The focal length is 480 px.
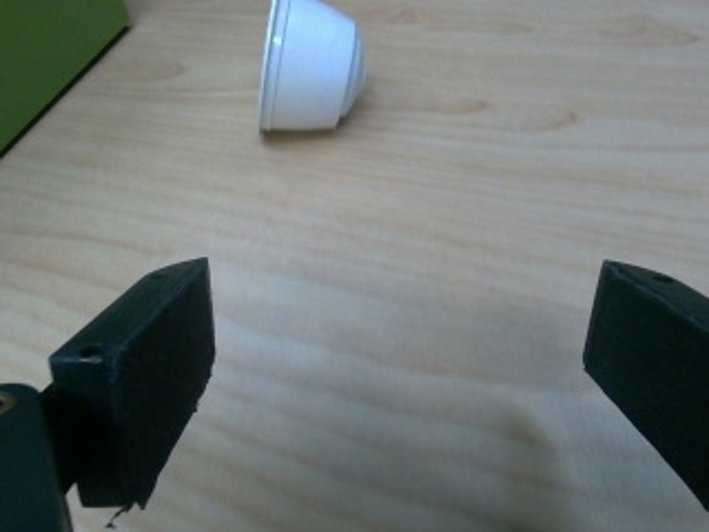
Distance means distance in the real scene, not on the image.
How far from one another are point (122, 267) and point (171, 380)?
88mm

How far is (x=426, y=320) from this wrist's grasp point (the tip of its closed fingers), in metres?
0.026

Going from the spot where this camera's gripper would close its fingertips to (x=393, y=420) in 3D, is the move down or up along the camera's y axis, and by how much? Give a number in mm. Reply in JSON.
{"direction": "down", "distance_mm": 32}

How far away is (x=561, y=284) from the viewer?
5.43 inches

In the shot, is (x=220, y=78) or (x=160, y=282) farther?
(x=220, y=78)

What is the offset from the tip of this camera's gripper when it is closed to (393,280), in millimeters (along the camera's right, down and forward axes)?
(3, -2, 30)

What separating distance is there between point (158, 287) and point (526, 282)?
101mm

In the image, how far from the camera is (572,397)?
119 mm

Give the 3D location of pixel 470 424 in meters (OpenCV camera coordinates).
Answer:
(0.028, 0.039, 0.117)

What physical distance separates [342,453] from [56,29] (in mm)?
207

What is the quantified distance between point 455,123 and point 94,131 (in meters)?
0.144

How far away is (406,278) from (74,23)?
18.8 centimetres

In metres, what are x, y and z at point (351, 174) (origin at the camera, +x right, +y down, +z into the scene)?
(-0.001, -0.032, 0.170)

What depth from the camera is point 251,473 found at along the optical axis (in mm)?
114

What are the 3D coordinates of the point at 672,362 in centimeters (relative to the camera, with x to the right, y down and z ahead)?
(4.9, 1.5, 7.4)

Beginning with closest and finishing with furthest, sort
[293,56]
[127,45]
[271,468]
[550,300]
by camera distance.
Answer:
1. [271,468]
2. [550,300]
3. [293,56]
4. [127,45]

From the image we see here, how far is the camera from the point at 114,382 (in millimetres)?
62

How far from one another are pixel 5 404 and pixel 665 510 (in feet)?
0.410

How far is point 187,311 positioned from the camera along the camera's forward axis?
3.33 inches

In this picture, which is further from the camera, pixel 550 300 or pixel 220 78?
pixel 220 78

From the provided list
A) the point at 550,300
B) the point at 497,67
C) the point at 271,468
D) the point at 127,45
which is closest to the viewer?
the point at 271,468

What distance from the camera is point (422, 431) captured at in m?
0.117

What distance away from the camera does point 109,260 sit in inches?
6.08

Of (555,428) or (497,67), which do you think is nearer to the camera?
(555,428)

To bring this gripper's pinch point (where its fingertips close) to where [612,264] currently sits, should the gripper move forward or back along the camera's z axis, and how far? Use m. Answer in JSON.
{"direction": "back", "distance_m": 0.024}

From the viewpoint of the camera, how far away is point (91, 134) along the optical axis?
7.61 inches

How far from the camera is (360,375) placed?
0.126 metres
